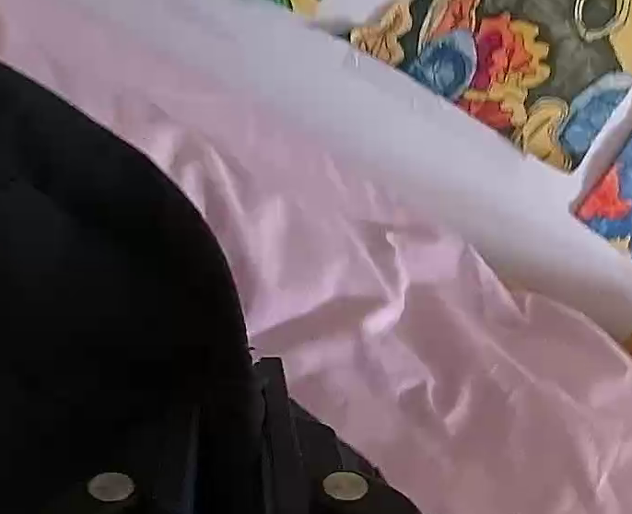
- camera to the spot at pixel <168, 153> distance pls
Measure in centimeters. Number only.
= 36.7
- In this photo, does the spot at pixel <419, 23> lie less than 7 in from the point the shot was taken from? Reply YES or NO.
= NO.
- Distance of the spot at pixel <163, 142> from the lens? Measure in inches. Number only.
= 14.5
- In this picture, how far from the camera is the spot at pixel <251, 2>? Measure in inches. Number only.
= 17.7
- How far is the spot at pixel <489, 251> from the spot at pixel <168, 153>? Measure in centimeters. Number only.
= 32.1
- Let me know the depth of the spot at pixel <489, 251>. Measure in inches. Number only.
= 21.0
